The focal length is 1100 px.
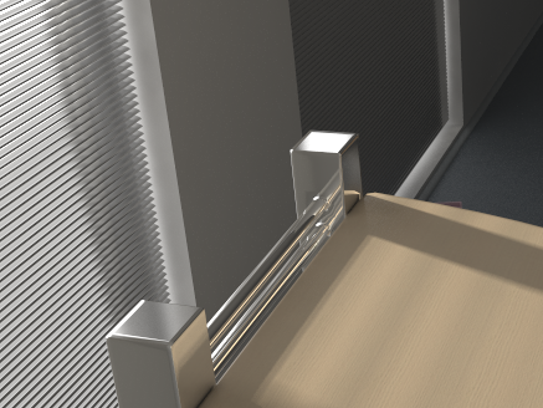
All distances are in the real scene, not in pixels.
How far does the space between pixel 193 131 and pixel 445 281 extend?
5.49 feet

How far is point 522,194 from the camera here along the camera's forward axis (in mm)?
4837

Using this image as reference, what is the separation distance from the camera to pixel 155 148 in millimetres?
2818

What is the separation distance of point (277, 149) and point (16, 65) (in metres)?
1.23

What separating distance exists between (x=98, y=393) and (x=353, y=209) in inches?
54.3

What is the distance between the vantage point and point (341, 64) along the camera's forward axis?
403 centimetres

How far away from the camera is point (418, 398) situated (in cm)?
109

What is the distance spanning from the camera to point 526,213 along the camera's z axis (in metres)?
4.67

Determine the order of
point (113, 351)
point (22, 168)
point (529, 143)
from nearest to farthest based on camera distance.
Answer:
1. point (113, 351)
2. point (22, 168)
3. point (529, 143)

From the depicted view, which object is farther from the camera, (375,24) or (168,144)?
(375,24)

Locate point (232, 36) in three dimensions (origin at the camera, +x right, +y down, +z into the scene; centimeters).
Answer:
(-11, -46, 305)

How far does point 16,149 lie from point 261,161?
3.51 feet

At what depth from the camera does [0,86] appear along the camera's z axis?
7.52 feet

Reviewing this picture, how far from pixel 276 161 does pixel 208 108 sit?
494 mm

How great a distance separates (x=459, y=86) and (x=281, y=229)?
88.7 inches

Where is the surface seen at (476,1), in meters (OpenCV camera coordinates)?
(1.05, -1.04, 5.56)

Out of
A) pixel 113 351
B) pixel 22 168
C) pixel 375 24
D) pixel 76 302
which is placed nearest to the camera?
pixel 113 351

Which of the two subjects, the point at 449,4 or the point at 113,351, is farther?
the point at 449,4

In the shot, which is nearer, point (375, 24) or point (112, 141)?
point (112, 141)

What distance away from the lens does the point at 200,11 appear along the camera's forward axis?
287 cm

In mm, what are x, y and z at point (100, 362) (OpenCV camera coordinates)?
(-408, 379, 2699)

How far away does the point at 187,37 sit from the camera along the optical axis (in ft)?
9.24

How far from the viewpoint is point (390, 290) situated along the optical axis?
1.29 meters
